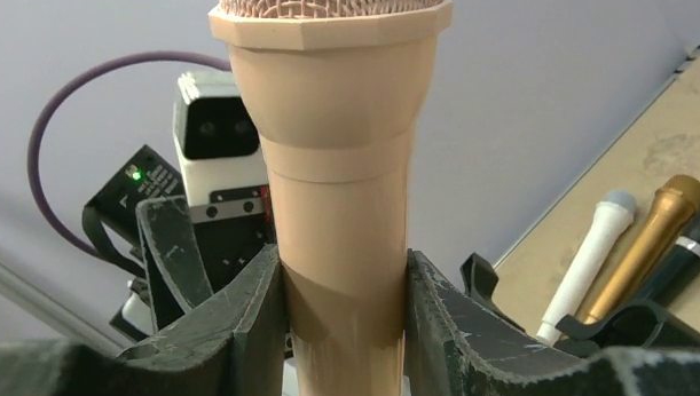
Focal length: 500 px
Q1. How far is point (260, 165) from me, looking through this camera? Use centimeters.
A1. 27.4

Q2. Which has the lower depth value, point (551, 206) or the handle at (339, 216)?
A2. handle at (339, 216)

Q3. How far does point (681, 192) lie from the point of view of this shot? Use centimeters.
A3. 59.3

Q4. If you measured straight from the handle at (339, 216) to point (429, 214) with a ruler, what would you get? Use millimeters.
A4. 763

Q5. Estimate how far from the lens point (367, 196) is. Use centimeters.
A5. 10.4

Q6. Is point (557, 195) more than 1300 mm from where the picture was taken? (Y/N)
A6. N

